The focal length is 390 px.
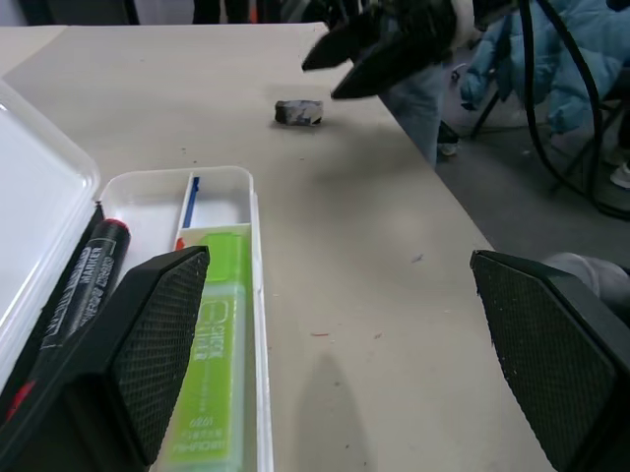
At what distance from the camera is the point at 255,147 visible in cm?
31.1

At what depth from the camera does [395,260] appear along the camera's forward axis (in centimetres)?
21.4

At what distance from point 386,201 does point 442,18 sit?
115 millimetres

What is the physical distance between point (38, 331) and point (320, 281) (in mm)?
124

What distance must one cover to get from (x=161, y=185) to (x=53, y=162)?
0.206 feet

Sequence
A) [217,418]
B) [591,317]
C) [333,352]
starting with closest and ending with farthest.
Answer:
[591,317]
[217,418]
[333,352]

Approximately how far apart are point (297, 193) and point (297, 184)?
1.1 cm

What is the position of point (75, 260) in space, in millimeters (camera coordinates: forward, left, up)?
(191, 119, -11)

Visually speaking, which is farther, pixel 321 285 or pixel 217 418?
pixel 321 285

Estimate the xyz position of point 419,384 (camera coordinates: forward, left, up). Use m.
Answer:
(0.156, -0.042, -0.060)

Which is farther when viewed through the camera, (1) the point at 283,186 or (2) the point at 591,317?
(1) the point at 283,186

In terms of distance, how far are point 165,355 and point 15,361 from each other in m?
0.11

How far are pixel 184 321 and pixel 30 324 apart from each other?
112mm

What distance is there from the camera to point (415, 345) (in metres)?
0.17

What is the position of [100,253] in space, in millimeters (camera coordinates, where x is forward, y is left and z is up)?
(188, 105, -8)

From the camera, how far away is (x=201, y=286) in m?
0.10

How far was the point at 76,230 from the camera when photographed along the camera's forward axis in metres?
0.19

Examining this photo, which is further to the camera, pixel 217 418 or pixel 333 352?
pixel 333 352

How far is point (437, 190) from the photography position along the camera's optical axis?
273 mm

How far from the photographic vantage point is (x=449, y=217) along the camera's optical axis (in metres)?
0.25

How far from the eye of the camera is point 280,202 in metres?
0.25

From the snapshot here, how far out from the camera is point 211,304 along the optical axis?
0.536ft

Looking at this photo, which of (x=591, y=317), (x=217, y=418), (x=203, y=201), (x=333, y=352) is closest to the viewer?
(x=591, y=317)
